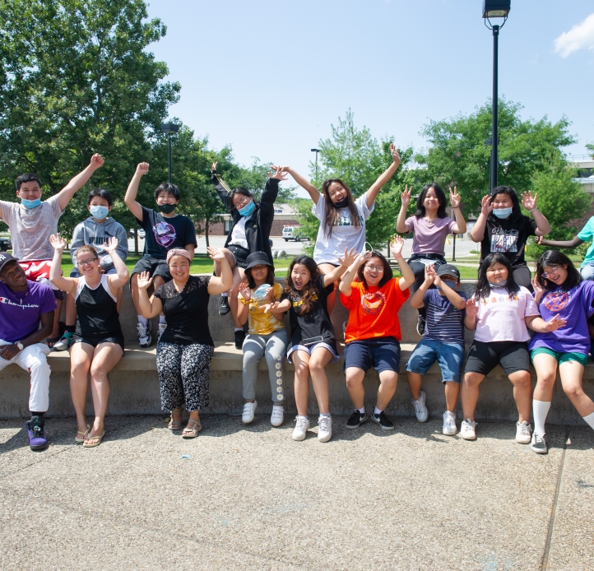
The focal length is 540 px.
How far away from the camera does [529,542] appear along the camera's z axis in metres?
2.91

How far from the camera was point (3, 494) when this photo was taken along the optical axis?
11.6ft

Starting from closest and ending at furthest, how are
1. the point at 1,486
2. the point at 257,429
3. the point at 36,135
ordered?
the point at 1,486, the point at 257,429, the point at 36,135

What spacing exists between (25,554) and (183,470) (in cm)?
119

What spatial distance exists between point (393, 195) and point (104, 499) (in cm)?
1512

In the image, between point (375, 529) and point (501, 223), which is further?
point (501, 223)

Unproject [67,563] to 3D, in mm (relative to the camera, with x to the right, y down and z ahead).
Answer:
(-1192, 1440, 2785)

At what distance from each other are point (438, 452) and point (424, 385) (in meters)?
0.93

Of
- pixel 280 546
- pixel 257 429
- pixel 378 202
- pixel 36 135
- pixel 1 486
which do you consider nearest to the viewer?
pixel 280 546

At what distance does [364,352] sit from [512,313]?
1.27m

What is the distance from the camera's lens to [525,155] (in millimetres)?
27375

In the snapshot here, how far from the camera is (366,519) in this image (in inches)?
125

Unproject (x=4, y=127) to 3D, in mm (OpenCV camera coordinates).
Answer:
(-13272, -7187, 24375)

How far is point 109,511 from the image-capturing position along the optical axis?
3.30 m

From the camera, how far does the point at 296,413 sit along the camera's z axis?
16.6 feet

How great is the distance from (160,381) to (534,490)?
2.97 metres

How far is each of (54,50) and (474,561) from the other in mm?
28440

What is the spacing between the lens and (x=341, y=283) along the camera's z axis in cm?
480

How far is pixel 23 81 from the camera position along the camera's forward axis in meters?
25.1

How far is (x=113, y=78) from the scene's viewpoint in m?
25.2

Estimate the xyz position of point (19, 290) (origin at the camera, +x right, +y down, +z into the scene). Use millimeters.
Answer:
(-2488, 48, 4812)

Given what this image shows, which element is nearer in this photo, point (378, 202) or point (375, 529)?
point (375, 529)

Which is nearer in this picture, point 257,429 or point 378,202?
point 257,429
